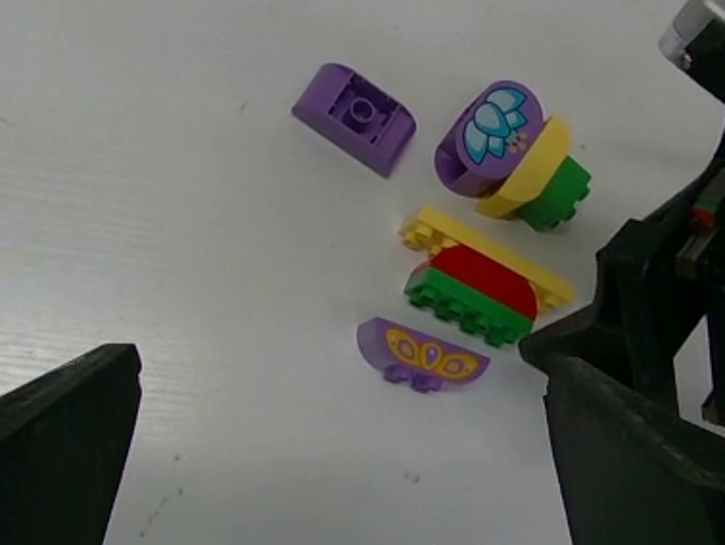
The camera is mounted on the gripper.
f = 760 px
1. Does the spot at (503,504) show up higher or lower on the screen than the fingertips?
Lower
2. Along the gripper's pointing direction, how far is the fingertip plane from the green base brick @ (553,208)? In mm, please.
211mm
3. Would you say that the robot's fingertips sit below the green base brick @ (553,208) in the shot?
Yes
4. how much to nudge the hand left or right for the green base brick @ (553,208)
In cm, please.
Right: 10.5cm
